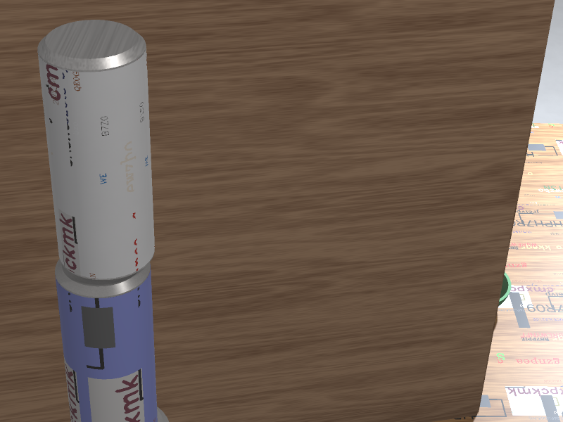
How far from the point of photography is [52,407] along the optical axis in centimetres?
85.5

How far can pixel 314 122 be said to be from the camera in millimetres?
762

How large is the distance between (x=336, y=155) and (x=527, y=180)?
1.915 feet

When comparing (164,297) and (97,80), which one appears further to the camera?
(164,297)

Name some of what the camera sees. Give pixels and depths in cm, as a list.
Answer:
- can (108, 347): 60.6 cm

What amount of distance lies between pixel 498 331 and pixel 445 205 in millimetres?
285

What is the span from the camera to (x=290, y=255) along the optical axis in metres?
0.82

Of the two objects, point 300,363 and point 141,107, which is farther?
point 300,363

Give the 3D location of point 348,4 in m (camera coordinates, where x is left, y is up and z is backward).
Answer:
(-0.044, 0.137, -0.716)

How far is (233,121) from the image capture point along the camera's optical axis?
74.6 centimetres

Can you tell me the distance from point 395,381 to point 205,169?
0.927 ft

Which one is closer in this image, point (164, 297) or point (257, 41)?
point (257, 41)

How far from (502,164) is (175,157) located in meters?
0.25

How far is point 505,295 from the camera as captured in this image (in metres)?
1.08

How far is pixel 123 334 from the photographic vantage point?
1.983 ft

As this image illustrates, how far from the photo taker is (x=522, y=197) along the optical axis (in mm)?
1273

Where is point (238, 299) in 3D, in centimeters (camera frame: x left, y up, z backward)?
(3.3, -6.9, -83.6)

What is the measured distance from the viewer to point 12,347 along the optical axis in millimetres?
813
